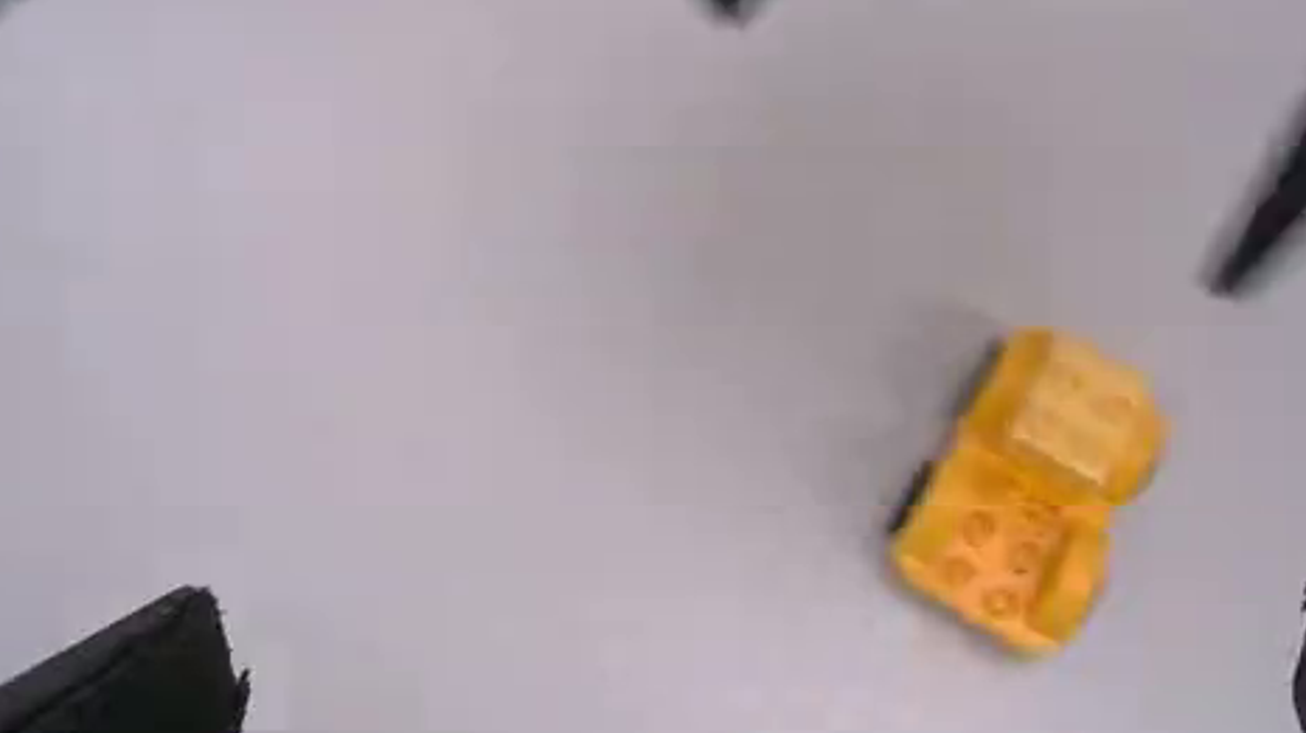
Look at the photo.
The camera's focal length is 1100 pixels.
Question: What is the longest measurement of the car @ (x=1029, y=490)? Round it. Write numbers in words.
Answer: Nine centimetres.

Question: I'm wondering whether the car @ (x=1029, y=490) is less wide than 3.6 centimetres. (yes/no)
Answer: No.

